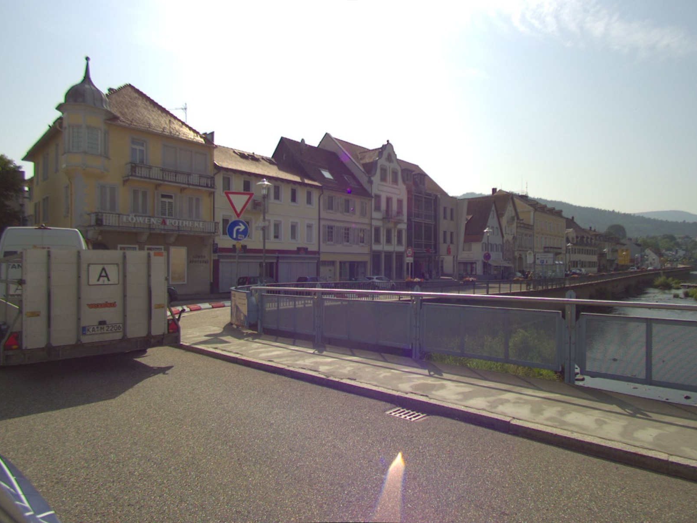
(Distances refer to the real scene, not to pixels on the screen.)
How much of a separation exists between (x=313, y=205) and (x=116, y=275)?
111ft

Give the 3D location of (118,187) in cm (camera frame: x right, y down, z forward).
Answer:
(-1417, -443, 2704)

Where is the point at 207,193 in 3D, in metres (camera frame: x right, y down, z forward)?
(-10.12, -4.72, 31.24)

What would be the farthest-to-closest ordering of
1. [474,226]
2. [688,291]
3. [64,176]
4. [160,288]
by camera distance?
[688,291] > [474,226] > [64,176] > [160,288]

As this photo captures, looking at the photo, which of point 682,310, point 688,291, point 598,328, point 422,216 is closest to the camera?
point 682,310

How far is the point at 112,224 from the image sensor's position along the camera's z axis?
25417 mm

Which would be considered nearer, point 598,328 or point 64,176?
point 598,328

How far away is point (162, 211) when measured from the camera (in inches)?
1156

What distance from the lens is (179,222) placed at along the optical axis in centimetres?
2852

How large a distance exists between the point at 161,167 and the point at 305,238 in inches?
540

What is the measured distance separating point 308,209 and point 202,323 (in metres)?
28.0

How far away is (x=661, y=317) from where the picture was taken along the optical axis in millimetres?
4628

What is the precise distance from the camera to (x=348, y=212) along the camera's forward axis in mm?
44046

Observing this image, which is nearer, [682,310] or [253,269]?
[682,310]

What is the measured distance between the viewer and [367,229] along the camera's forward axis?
45895mm

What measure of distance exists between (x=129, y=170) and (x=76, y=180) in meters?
2.87

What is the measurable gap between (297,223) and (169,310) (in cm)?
3175

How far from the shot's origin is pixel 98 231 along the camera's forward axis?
24.8 metres

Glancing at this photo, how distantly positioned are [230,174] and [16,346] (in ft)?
94.6

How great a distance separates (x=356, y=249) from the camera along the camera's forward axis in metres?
44.5

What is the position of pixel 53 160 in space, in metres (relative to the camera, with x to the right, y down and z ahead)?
(-20.29, -6.75, 30.19)

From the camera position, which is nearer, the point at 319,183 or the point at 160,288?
the point at 160,288

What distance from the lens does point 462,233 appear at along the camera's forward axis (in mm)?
61186
